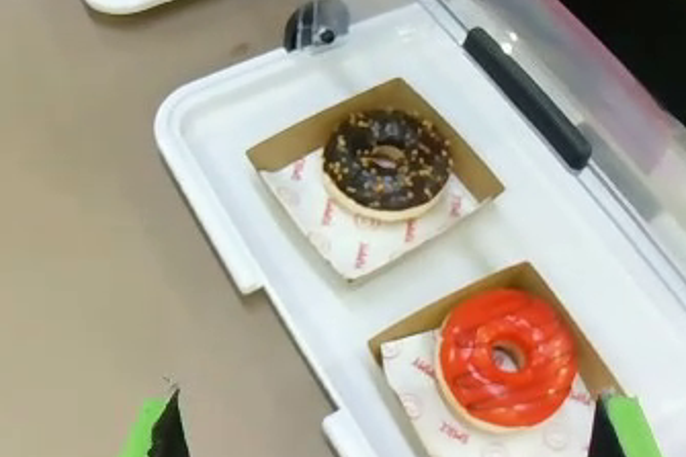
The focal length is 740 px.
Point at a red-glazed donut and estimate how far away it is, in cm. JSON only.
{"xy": [502, 324], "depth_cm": 46.2}
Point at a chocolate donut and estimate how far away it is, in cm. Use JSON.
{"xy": [383, 156], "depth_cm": 53.9}
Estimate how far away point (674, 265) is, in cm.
32.3
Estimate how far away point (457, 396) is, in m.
0.440
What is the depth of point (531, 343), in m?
0.456
